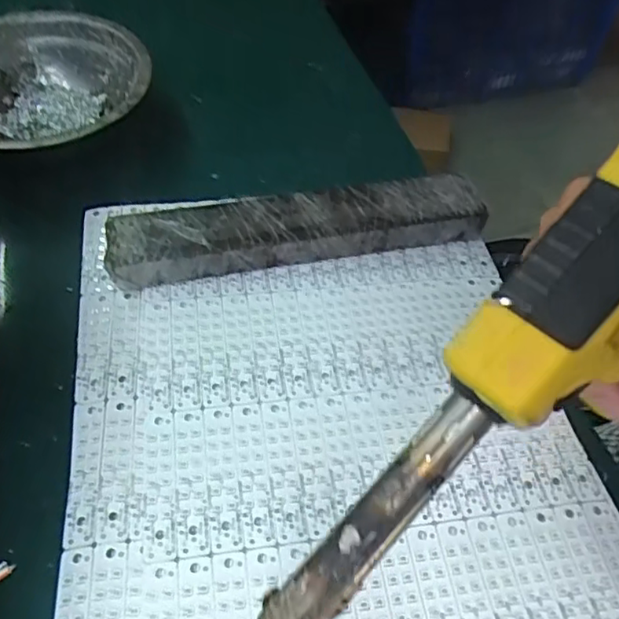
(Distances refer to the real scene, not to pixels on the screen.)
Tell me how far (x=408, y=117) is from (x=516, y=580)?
1483 mm

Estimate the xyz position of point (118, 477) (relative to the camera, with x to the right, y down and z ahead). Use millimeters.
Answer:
(-75, 66, 241)

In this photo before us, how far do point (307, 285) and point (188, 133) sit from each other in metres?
0.15

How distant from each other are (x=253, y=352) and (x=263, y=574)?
9.6cm

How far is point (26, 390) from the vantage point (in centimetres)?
26.6

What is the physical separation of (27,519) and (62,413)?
46 mm

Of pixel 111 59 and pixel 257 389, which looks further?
pixel 111 59

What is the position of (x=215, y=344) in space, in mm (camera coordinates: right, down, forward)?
(-43, 16, 280)

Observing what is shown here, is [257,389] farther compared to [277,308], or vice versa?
[277,308]

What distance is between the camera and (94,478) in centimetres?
24.0

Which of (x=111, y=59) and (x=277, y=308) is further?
(x=111, y=59)

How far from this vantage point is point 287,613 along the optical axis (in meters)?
0.17

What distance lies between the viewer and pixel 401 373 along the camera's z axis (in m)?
0.28

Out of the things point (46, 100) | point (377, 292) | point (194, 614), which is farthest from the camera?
point (46, 100)

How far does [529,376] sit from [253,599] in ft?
0.42

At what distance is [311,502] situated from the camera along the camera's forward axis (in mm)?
237

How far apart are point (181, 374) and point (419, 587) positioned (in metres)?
0.13

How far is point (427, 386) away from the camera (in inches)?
10.77

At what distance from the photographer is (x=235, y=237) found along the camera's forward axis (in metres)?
0.29

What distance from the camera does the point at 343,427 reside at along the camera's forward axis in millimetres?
258

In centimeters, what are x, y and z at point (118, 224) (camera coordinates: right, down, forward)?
(-9.2, -4.1, 29.5)

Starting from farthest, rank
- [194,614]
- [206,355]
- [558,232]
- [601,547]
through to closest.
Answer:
1. [206,355]
2. [601,547]
3. [194,614]
4. [558,232]

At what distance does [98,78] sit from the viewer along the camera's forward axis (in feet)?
1.31
